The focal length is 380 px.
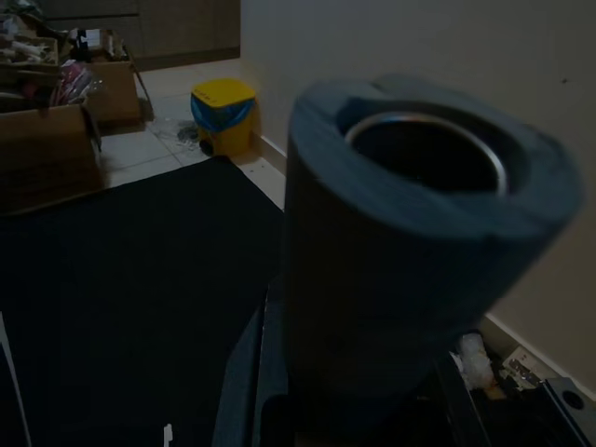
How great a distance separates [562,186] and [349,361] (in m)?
0.048

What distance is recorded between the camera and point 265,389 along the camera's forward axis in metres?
0.068

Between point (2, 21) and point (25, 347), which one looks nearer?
point (25, 347)

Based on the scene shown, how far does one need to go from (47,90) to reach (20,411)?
0.902 metres

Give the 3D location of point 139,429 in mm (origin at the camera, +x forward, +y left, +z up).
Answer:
(799, 347, -440)

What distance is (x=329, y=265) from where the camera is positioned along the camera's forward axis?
0.064m

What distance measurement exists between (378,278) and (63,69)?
1452mm

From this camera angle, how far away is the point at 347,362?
7.4 centimetres

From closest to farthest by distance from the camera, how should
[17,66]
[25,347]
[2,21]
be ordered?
[25,347]
[17,66]
[2,21]

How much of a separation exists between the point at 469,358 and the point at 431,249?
3.438 feet

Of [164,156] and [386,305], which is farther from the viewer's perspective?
[164,156]

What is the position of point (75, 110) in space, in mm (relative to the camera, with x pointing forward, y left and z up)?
(1141, 689, 342)

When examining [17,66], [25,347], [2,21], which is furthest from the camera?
[2,21]

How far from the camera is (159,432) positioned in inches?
31.49

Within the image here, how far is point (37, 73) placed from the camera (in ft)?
3.666

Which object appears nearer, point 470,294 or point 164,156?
point 470,294

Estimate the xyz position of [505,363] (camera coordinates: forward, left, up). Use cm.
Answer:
(97.0, -52.2, -36.2)

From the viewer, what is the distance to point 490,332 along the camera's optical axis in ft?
3.343

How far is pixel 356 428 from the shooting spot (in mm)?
72

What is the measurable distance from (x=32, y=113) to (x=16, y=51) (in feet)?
0.722

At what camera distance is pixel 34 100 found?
44.11 inches

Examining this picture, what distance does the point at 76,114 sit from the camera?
3.752ft
